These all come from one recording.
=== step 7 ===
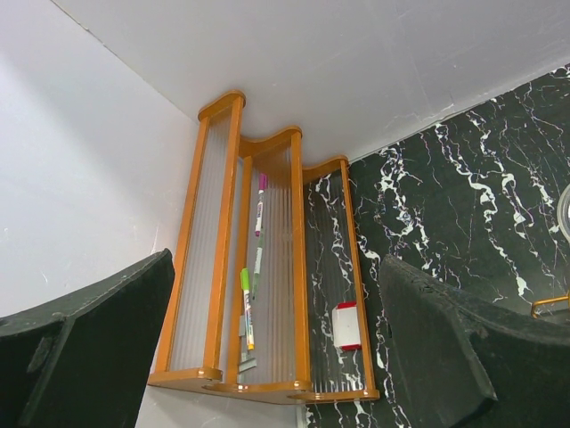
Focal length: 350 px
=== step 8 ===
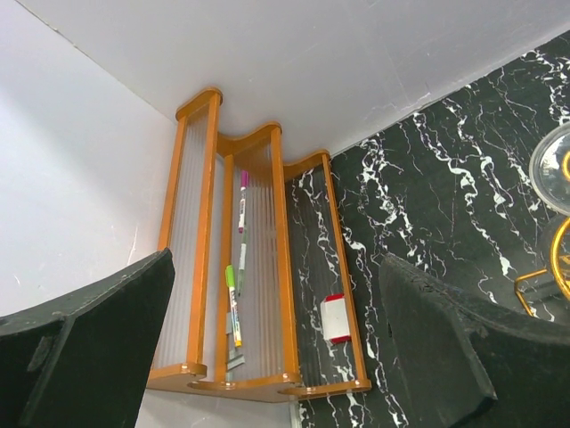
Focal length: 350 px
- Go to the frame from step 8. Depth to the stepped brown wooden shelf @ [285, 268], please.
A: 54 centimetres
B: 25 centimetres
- A: 54 centimetres
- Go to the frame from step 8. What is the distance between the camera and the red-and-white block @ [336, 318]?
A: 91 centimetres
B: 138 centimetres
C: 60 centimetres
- C: 60 centimetres
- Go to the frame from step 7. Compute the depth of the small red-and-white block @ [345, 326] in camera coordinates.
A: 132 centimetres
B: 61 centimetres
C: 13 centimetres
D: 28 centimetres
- B: 61 centimetres
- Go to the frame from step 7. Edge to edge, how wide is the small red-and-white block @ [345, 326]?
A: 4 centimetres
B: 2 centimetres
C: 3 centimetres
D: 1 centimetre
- A: 4 centimetres
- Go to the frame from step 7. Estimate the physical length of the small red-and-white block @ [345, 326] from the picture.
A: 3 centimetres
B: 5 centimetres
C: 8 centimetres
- C: 8 centimetres
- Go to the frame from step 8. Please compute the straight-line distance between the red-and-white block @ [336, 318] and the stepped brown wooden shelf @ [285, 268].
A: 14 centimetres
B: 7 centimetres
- A: 14 centimetres
